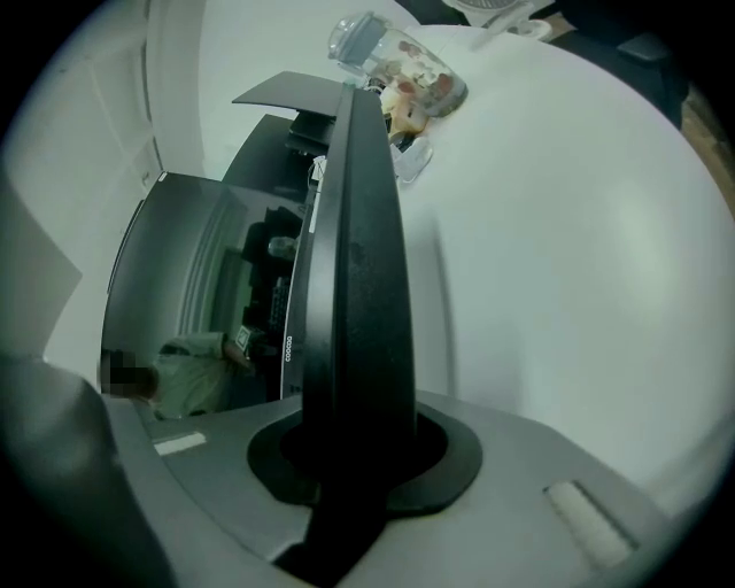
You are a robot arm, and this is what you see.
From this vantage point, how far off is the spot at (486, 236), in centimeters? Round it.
13 cm.

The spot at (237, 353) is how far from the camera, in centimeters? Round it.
24 cm.

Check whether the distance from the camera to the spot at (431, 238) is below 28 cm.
Yes.

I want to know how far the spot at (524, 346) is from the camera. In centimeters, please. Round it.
10 cm.

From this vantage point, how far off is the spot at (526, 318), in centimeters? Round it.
10 cm.

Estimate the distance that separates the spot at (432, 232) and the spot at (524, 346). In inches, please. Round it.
6 in.

